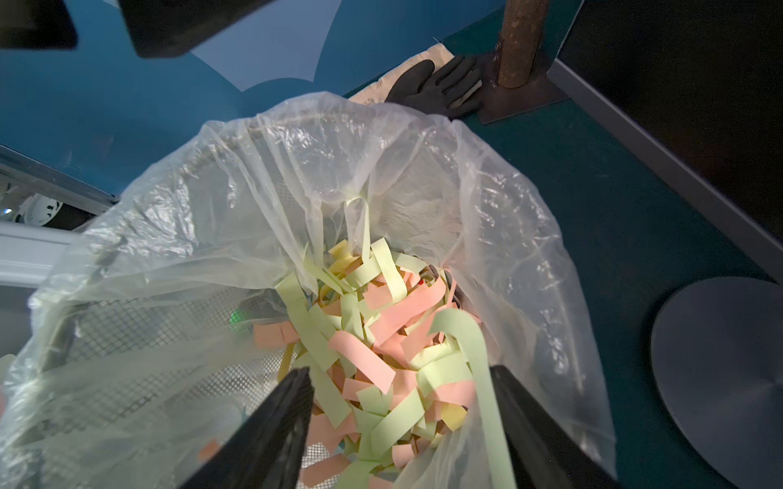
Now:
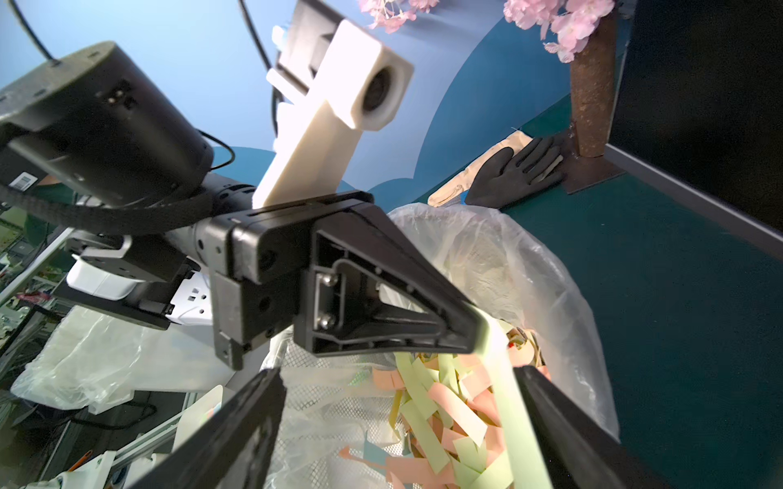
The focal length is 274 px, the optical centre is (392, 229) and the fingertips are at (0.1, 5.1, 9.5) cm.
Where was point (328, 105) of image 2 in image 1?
out of view
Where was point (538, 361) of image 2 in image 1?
[449, 299]
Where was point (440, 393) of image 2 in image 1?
[343, 342]
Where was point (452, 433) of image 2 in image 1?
[354, 382]
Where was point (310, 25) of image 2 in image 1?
out of view
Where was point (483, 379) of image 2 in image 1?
[391, 321]
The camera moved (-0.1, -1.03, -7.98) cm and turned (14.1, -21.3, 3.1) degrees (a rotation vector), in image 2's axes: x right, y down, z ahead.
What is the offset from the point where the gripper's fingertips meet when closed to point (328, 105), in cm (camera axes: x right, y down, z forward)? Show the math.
Same point in image 1: out of view, so can't triangulate
Depth by eye ≈ 10.4 cm
Right of the camera ≈ -2.4 cm
Down from the camera ≈ -4.4 cm
Offset = (right, down, depth) − fingertips = (-2.4, -4.4, 10.4) − (0.1, 5.1, 9.5) = (-2.5, -9.5, 0.9) cm
Between the fingers? no
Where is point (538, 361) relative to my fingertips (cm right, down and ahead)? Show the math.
Same point in image 1: (449, 299)
Lens distortion: small
Without the rotation = (449, 299) rotated by (-14.1, 21.3, -3.1) degrees = (593, 392)
Disparity in x = 593 − 538 = 55 px
Pixels from centre = 593 − 392 = 201 px
Depth = (focal length × move right − pixels from centre × move ahead) / disparity = (274 × (-0.1) − 201 × (-7.98)) / 55 = (-27.4 − (-1603.98)) / 55 = 1576.58 / 55 = 28.7 cm
Right of the camera ≈ 15.3 cm
Down from the camera ≈ 13.0 cm
Offset = (right, down, depth) − fingertips = (15.3, 13.0, 28.7) − (0.1, 5.1, 9.5) = (15.2, 7.9, 19.2) cm
Between the fingers? no
